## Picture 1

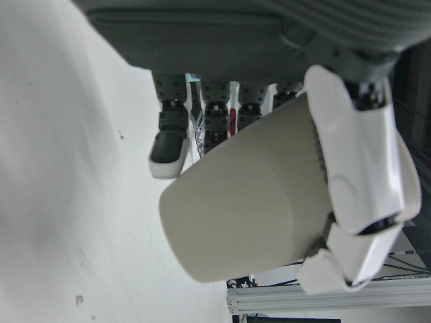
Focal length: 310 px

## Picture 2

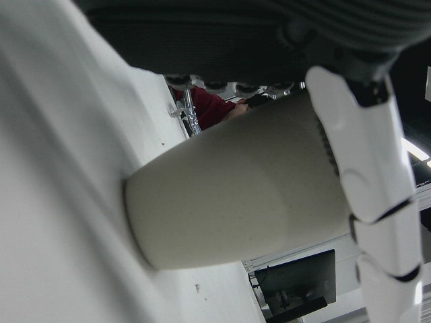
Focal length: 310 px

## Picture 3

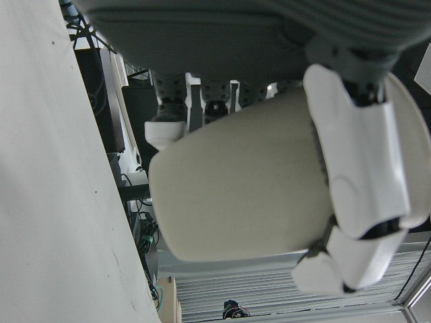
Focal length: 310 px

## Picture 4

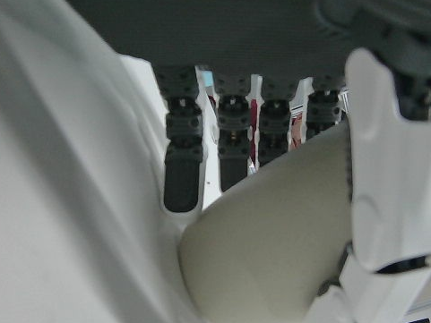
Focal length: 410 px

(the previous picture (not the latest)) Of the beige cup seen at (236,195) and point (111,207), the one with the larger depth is point (111,207).
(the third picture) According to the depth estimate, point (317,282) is 106 millimetres from the camera.
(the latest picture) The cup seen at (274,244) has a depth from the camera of 129 millimetres.
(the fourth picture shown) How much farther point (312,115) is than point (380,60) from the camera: 111 millimetres.
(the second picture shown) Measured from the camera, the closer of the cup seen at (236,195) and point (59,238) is point (59,238).
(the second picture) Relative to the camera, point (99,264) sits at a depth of 107 millimetres.
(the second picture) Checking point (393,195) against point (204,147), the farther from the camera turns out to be point (204,147).
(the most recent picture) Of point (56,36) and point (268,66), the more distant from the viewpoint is point (56,36).
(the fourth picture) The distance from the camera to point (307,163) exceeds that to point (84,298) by 30 millimetres.
